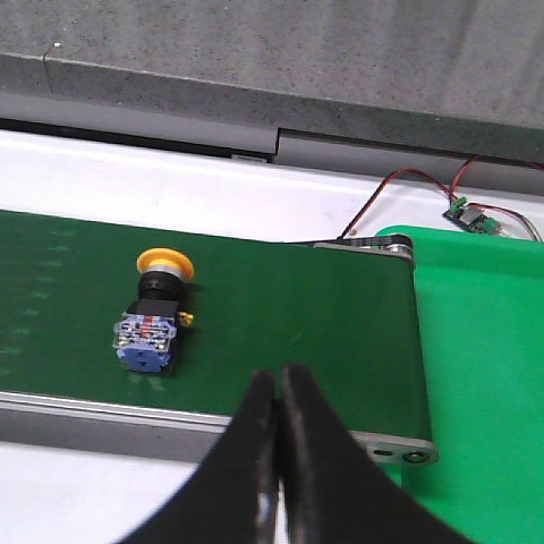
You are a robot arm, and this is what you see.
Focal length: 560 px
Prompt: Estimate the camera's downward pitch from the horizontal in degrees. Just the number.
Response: 49

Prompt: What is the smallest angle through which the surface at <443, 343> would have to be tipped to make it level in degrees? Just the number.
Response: 3

